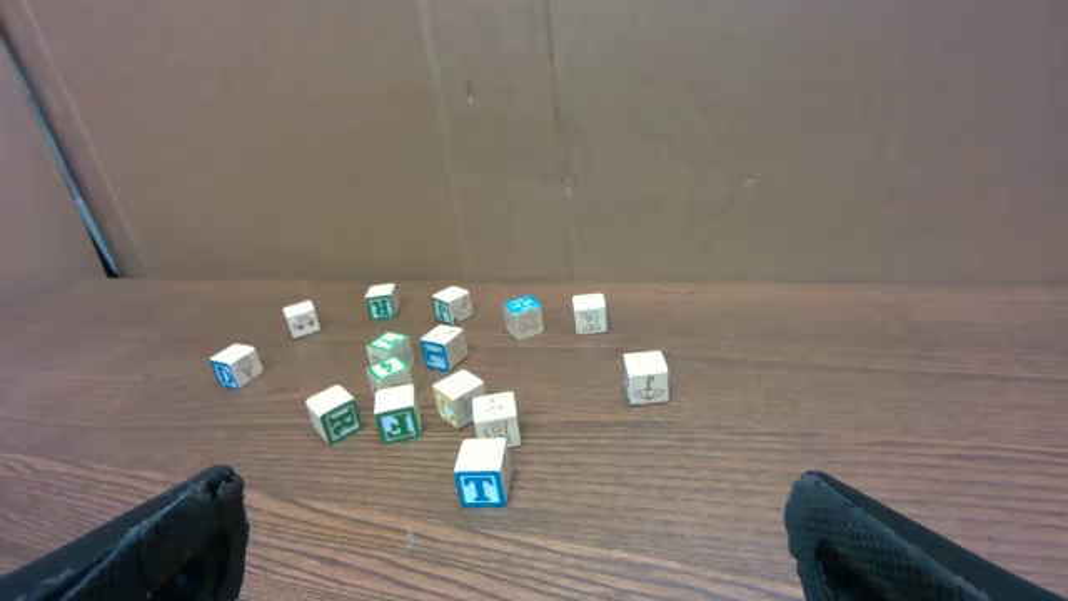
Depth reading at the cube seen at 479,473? Approx. 33.1 centimetres.
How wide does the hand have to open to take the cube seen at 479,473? Approx. 3.5 centimetres.
